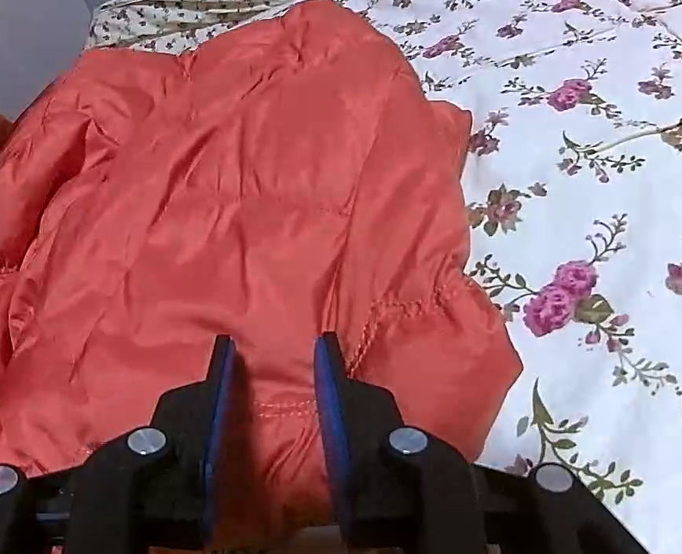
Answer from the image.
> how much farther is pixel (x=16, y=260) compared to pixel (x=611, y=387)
That's about 4.4 cm.
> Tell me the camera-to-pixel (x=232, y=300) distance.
Approximately 13.8 cm.
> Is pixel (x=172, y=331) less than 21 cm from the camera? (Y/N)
Y
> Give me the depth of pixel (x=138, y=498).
Maybe 6.4 cm.
